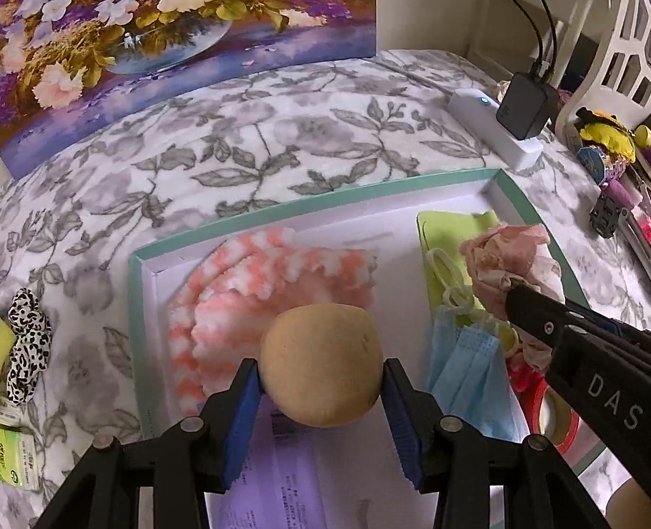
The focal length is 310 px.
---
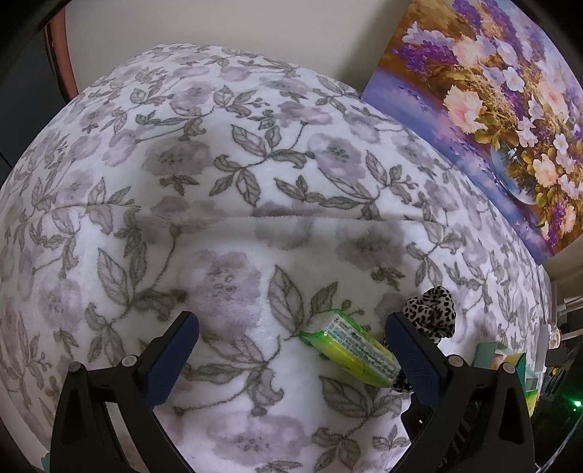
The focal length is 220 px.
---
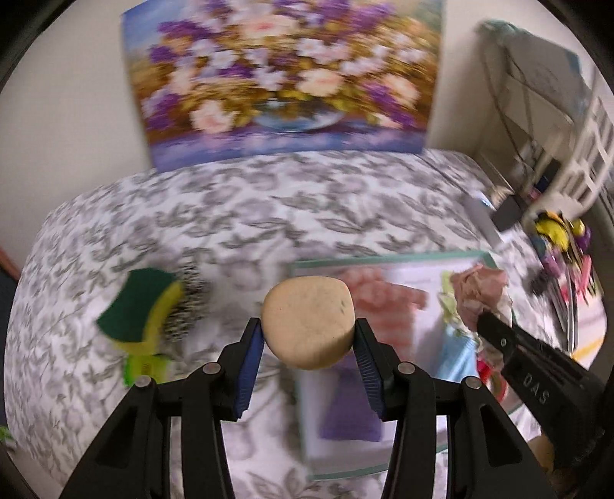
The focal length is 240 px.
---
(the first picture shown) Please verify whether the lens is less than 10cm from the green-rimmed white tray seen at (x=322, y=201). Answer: No
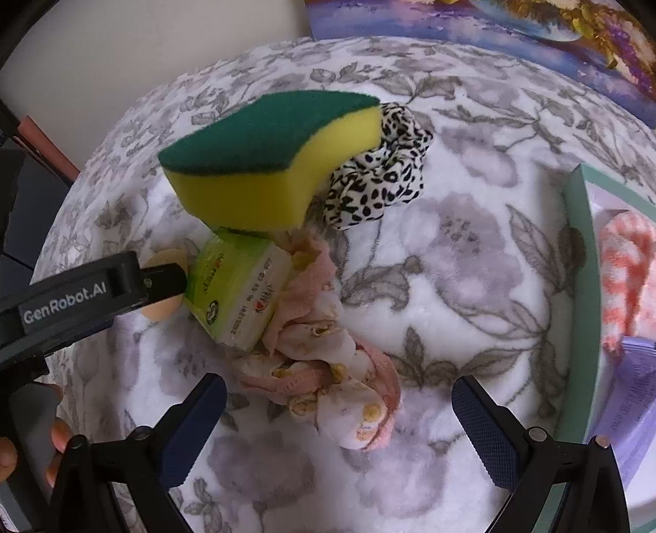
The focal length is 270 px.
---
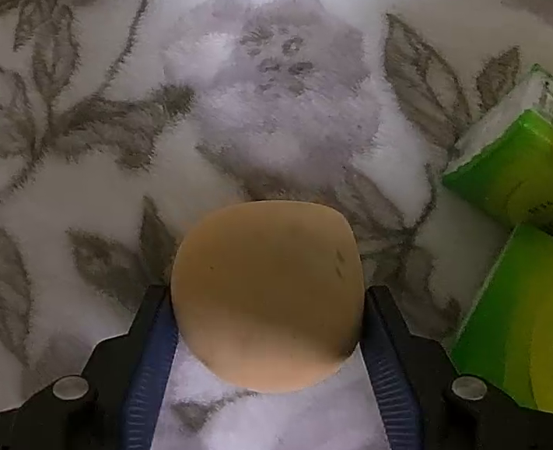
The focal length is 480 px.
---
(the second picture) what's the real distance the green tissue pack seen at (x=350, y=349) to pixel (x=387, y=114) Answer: distance from the green tissue pack seen at (x=350, y=349) to pixel (x=387, y=114) is roughly 34.4cm
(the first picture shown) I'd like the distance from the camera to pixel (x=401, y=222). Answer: The range from the camera to pixel (x=401, y=222) is 21.9cm.
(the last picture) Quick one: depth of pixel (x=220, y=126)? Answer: The range from the camera to pixel (x=220, y=126) is 13.6cm.
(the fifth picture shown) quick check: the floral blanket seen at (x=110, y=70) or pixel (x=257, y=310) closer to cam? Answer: Looking at the floral blanket seen at (x=110, y=70) and pixel (x=257, y=310), what sits nearer the lens is pixel (x=257, y=310).
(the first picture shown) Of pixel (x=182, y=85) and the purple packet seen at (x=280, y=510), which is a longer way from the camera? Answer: Of the pair pixel (x=182, y=85) and the purple packet seen at (x=280, y=510), the one farther out is pixel (x=182, y=85).
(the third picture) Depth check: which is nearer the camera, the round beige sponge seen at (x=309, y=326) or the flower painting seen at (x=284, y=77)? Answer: Looking at the round beige sponge seen at (x=309, y=326) and the flower painting seen at (x=284, y=77), the camera sits closer to the round beige sponge.
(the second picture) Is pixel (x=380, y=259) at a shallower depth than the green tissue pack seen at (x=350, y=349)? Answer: No
